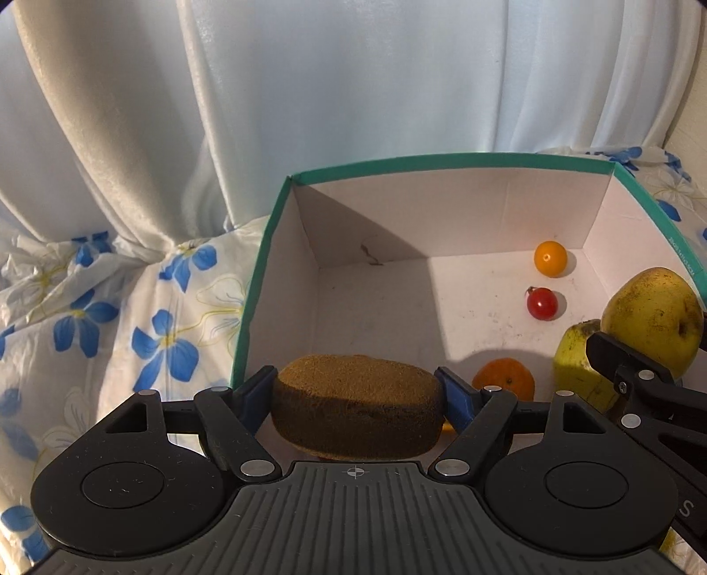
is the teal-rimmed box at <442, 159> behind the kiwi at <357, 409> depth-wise yep
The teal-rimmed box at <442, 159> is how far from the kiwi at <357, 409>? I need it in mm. approximately 191 millimeters
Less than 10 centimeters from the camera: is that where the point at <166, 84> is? nope
